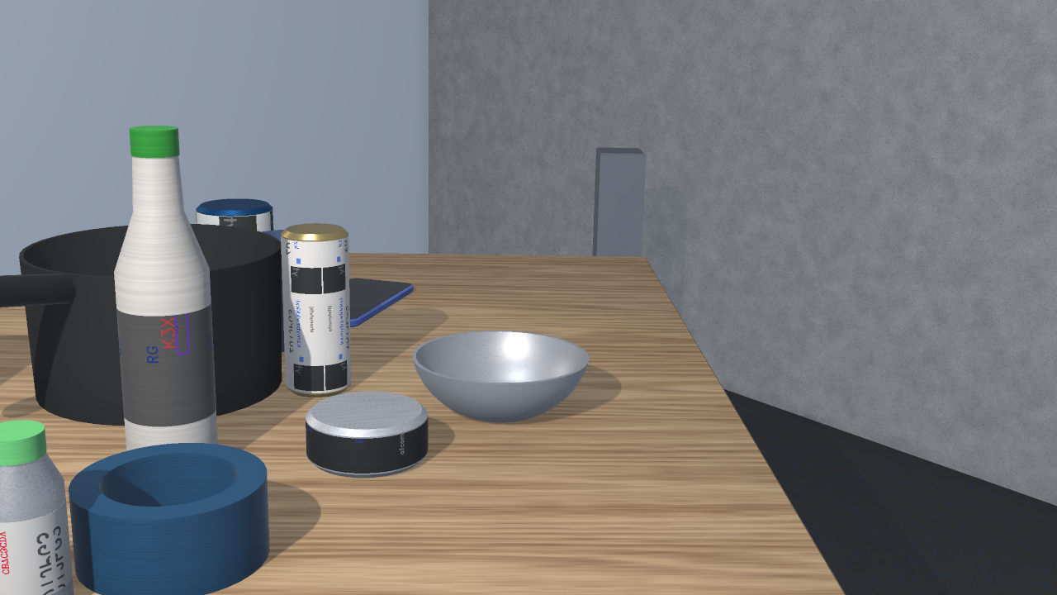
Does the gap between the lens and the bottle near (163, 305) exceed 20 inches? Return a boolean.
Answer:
True
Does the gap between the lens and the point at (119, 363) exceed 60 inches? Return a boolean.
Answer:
False
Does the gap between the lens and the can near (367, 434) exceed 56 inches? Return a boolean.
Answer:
False
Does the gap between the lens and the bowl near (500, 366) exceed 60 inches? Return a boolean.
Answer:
False
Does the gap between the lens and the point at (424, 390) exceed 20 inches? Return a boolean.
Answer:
True
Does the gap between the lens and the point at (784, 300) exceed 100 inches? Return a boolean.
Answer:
True
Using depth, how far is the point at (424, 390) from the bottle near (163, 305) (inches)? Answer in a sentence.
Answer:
The segment joining the point at (424, 390) and the bottle near (163, 305) has a length of 10.8 inches.
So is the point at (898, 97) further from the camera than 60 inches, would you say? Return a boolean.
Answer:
True
